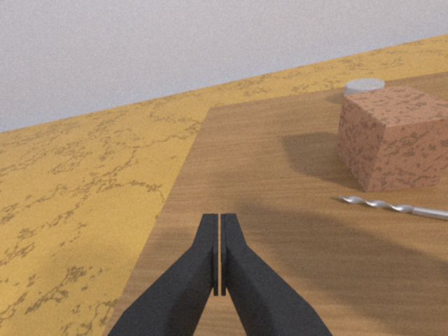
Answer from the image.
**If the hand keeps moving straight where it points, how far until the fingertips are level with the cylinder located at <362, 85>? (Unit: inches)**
About 7.5 in along the axis.

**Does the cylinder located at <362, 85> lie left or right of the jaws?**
I'm going with right.

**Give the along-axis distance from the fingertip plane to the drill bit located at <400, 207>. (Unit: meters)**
Approximately 0.033 m.

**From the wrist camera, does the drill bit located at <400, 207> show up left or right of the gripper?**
Right, no doubt.

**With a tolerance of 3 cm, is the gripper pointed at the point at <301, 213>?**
no

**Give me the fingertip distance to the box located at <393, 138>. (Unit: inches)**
5.0 in from the fingertips.

